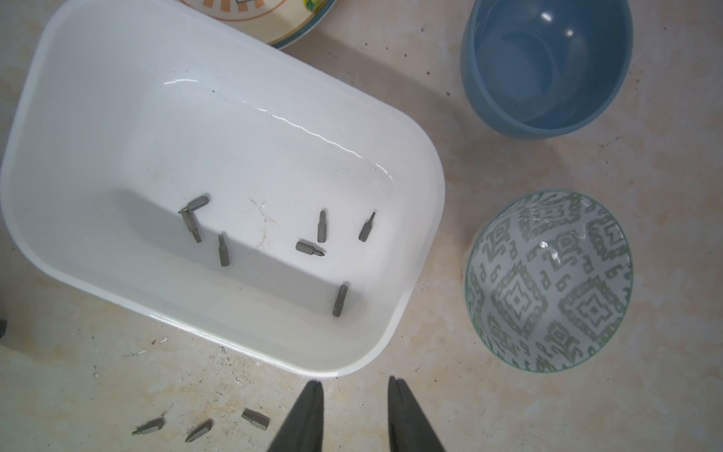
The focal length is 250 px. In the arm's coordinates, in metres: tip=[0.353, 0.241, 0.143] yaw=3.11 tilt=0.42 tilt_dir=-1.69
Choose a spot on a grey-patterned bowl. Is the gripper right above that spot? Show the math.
Grey-patterned bowl: at (548, 277)
Going straight down, the gripper lands at: (357, 292)
Error right in the image ≈ 0.161 m
Error up in the image ≈ 0.014 m
Image right, in the arm's axes = (cos(yaw), sin(yaw)) = (cos(3.11), sin(3.11)) = (-1.000, 0.032)
Image up, in the arm's axes = (-sin(yaw), cos(yaw)) = (-0.032, -1.000)
Move = error right * image right + error up * image up = 0.161 * (-1.000, 0.032) + 0.014 * (-0.032, -1.000) = (-0.161, -0.009) m
Target = tip + move = (0.353, 0.241) + (-0.161, -0.009) = (0.192, 0.232) m
Length of the move = sqrt((-0.161)^2 + (-0.009)^2) = 0.161 m
Lined up (within 0.02 m)? 0.161 >= 0.02, so no
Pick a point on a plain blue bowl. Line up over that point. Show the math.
Plain blue bowl: at (546, 52)
Going straight down, the gripper lands at: (357, 292)
Error right in the image ≈ 0.155 m
Error up in the image ≈ 0.189 m
Image right, in the arm's axes = (cos(yaw), sin(yaw)) = (cos(3.11), sin(3.11)) = (-1.000, 0.032)
Image up, in the arm's axes = (-sin(yaw), cos(yaw)) = (-0.032, -1.000)
Move = error right * image right + error up * image up = 0.155 * (-1.000, 0.032) + 0.189 * (-0.032, -1.000) = (-0.161, -0.184) m
Target = tip + move = (0.353, 0.241) + (-0.161, -0.184) = (0.192, 0.057) m
Length of the move = sqrt((-0.161)^2 + (-0.184)^2) = 0.244 m
Lined up before the move (within 0.02 m)? 0.244 >= 0.02, so no
